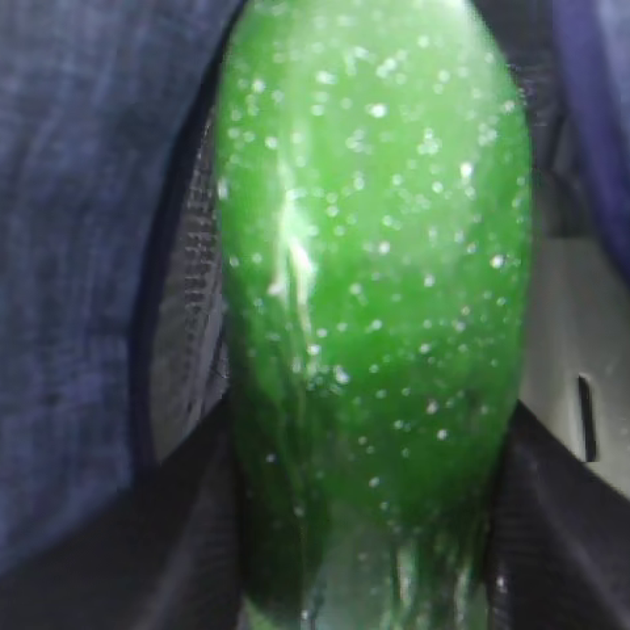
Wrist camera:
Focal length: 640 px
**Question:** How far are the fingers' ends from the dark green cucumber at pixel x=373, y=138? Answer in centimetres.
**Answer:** About 6.6 centimetres.

